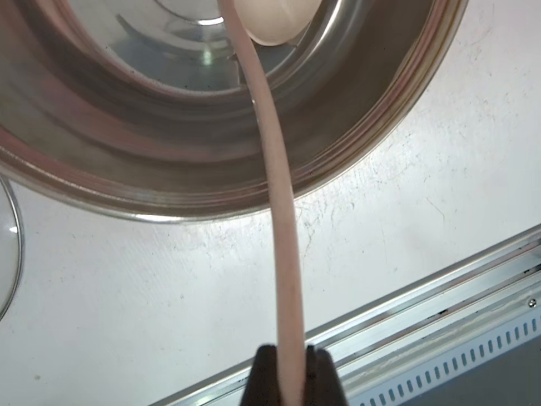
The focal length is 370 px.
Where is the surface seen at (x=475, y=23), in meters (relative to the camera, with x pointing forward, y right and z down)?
(0.283, 0.169, -0.138)

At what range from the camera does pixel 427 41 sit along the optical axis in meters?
0.183

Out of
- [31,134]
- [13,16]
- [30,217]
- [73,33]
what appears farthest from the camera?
[30,217]

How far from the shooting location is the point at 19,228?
0.295 meters

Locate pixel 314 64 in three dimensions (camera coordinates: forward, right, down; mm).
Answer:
(267, 33, -97)

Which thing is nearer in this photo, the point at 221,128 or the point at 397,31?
the point at 397,31

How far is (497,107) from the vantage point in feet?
1.028

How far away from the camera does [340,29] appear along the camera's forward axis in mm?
257

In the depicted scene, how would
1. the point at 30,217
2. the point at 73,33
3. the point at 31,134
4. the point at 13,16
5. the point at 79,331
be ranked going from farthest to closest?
1. the point at 79,331
2. the point at 30,217
3. the point at 73,33
4. the point at 13,16
5. the point at 31,134

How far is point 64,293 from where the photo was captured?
326 mm

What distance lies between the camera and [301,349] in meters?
0.092

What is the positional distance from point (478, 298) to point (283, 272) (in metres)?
0.364

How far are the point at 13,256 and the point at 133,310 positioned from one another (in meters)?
0.099

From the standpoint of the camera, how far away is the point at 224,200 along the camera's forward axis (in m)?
0.194

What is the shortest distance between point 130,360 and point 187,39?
0.876ft

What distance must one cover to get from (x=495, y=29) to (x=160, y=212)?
11.66 inches

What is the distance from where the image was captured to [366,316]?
0.379 m

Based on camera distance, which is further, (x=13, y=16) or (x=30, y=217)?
(x=30, y=217)

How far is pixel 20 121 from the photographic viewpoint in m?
0.180

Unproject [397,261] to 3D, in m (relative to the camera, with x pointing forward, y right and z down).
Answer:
(0.361, 0.125, 0.051)

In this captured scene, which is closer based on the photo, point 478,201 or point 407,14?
point 407,14

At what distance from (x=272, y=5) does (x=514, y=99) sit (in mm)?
241
